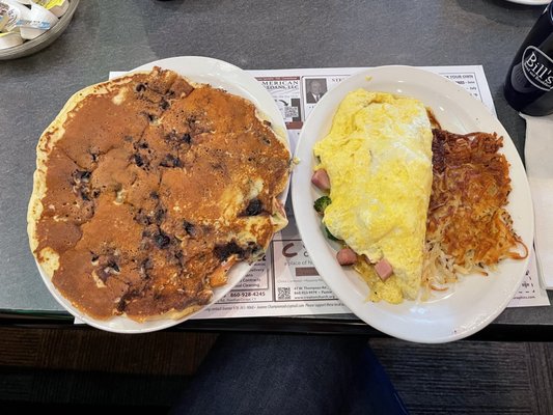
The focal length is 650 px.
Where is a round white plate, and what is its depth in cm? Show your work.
Position in the image: (470, 288)
Edges: (375, 68), (447, 340)
Span in the image = √((447 − 375)² + (340 − 68)²) = 281 px
Physical span ≈ 26.5 cm
Distance from the camera = focal length × physical span ÷ span in the image = 650 × 26.5 ÷ 281 = 61.3 cm
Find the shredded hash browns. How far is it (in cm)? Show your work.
Position in the image: (468, 210)
Edges: (455, 280), (472, 133)
Span in the image = √((472 − 455)² + (280 − 133)²) = 148 px
Physical span ≈ 14.6 cm
Distance from the camera = focal length × physical span ÷ span in the image = 650 × 14.6 ÷ 148 = 64.1 cm
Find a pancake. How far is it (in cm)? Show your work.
Position in the image: (153, 194)
Edges: (43, 267), (267, 121)
Span in the image = √((267 − 43)² + (267 − 121)²) = 267 px
Physical span ≈ 24.0 cm
Distance from the camera = focal length × physical span ÷ span in the image = 650 × 24.0 ÷ 267 = 58.4 cm
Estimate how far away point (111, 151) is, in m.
0.591
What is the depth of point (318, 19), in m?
0.766
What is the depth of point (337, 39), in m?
0.753
